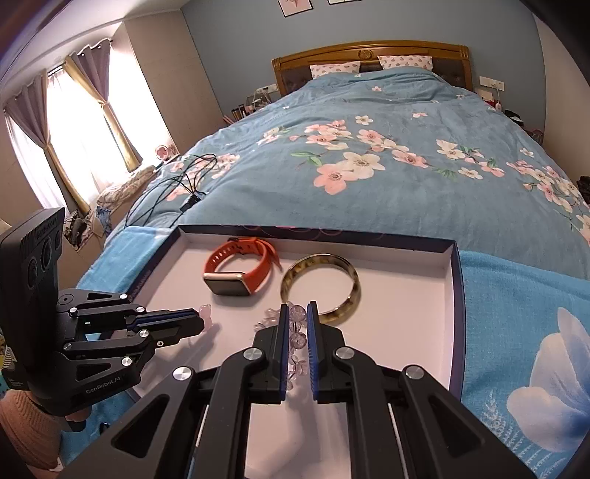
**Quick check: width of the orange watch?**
~67 mm

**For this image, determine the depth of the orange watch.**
~180 mm

